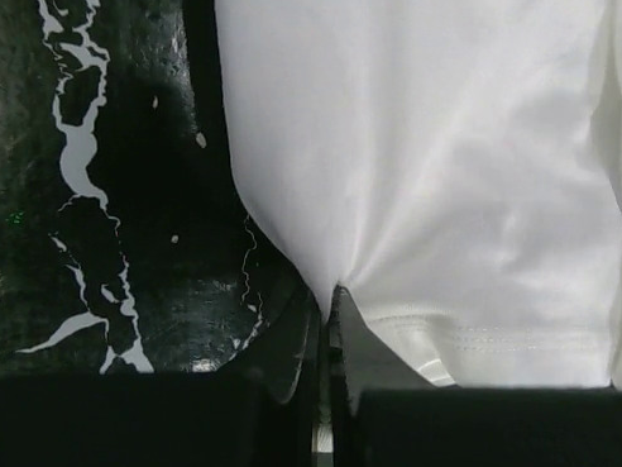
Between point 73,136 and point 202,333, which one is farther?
point 202,333

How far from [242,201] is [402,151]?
54 millimetres

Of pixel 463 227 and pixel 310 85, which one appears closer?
pixel 310 85

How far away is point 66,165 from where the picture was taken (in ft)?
0.413

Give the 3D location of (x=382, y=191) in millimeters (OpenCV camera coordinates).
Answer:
(23, -13, 158)

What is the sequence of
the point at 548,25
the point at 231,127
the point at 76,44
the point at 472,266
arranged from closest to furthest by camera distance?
the point at 76,44
the point at 231,127
the point at 548,25
the point at 472,266

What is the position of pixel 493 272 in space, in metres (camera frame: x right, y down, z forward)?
(0.071, 0.015, 0.189)

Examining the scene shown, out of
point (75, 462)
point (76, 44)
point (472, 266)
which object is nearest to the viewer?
point (75, 462)

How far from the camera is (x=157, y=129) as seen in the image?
131 mm

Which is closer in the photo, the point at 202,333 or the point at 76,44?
the point at 76,44

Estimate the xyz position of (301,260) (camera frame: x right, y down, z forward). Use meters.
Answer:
(-0.003, 0.008, 0.153)

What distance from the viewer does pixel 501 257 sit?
0.616 feet

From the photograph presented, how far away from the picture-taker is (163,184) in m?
0.137

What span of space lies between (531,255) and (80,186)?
16.2 centimetres

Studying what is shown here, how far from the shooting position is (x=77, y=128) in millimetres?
124

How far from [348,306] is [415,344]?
7.7cm

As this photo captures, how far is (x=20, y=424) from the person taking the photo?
0.033m

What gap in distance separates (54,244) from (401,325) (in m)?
0.118

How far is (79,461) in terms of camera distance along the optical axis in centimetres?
3.1

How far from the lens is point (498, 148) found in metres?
0.173

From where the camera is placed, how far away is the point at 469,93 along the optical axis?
0.525 feet

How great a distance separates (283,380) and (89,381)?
0.156 ft

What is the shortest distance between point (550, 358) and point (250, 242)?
5.88 inches
